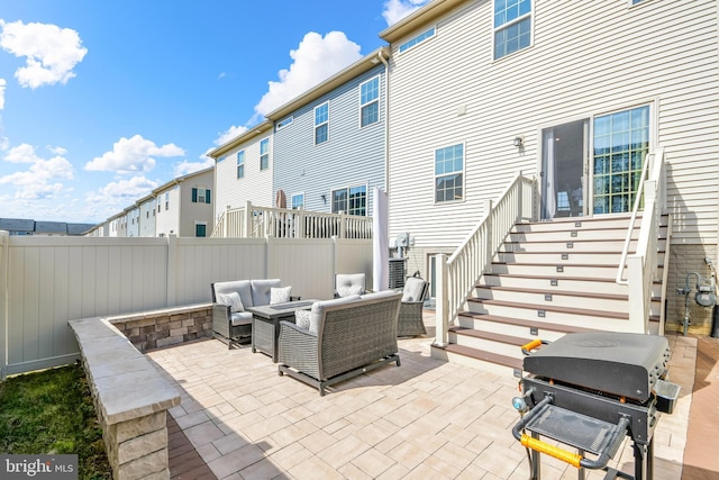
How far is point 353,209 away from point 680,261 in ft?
25.2

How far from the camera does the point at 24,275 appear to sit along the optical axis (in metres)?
4.46

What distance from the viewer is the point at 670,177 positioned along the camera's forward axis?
18.0 ft

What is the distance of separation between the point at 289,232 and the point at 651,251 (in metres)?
6.90

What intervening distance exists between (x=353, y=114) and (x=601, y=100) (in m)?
6.63

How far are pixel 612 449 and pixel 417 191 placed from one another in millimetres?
8068

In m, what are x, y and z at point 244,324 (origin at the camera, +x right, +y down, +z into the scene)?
(-1.87, 1.37, 5.41)

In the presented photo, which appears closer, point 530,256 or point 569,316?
point 569,316

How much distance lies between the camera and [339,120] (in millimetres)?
11062

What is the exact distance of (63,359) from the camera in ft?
15.4

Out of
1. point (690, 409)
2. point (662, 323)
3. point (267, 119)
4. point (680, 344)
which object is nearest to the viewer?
point (690, 409)

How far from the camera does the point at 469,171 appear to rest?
314 inches

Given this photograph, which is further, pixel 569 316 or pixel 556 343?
pixel 569 316

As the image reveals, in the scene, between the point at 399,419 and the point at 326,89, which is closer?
the point at 399,419

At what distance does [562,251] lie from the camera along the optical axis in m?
5.62

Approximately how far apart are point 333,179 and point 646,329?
931 cm

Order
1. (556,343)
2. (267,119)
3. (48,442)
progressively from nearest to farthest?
(556,343) → (48,442) → (267,119)

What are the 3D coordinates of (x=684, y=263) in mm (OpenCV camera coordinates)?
(5276, 383, 5395)

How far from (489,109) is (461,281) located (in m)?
4.63

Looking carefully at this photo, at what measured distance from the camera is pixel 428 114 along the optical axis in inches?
346

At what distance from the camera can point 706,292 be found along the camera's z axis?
203 inches

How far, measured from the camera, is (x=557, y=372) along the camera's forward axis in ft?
5.52

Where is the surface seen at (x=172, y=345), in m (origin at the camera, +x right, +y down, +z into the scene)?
(-3.09, 1.75, 5.50)
